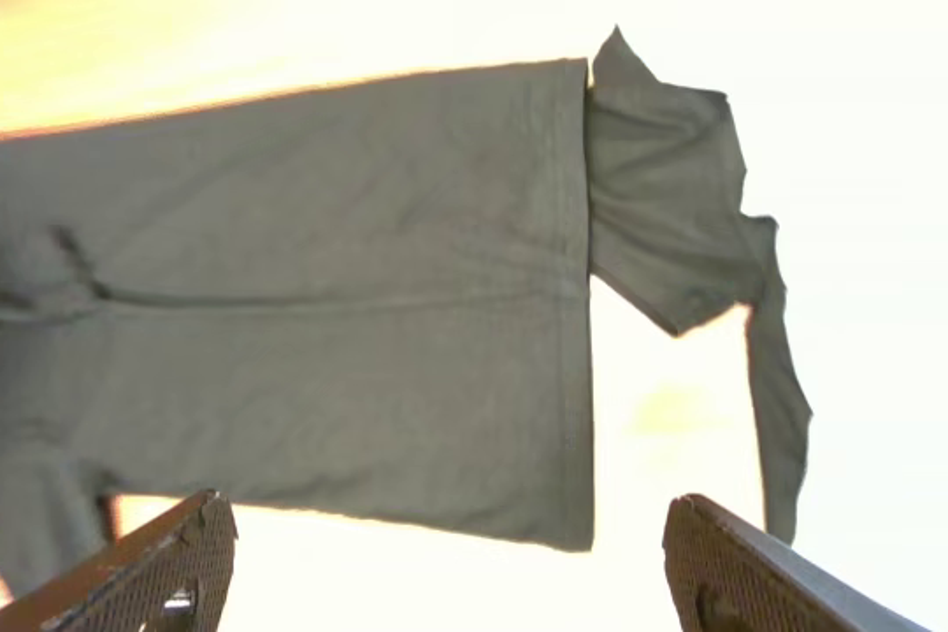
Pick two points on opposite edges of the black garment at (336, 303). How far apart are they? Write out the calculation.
Real span ≈ 32.0 cm
Edges: (302, 95), (372, 517)
Span in pixels = √((372 − 302)² + (517 − 95)²) = 428 px
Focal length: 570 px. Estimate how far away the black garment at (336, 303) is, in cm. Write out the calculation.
Distance = focal length × real span / span in pixels = 570 × 32.0 / 428 = 42.6 cm
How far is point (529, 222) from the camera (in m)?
0.383
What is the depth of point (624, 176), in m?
0.359
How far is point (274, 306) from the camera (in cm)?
43.9
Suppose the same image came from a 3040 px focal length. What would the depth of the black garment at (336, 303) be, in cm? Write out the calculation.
Distance = focal length × real span / span in pixels = 3040 × 32.0 / 428 = 227.3 cm
